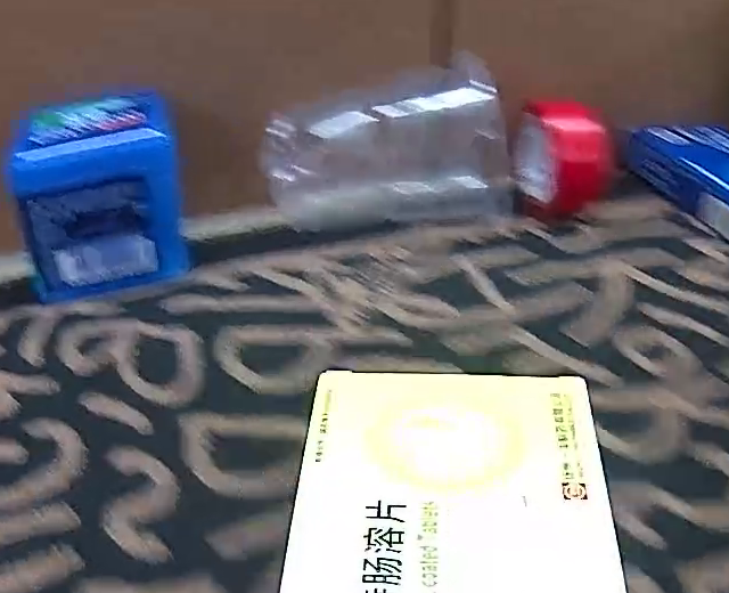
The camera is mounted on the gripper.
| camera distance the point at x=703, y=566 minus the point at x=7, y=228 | -13.3 cm |
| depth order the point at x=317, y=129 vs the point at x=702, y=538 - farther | the point at x=317, y=129 |
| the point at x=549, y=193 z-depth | 31.0 cm |
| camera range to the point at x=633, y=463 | 20.4 cm |
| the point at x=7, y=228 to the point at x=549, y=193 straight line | 20.5 cm |
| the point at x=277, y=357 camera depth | 24.4 cm |
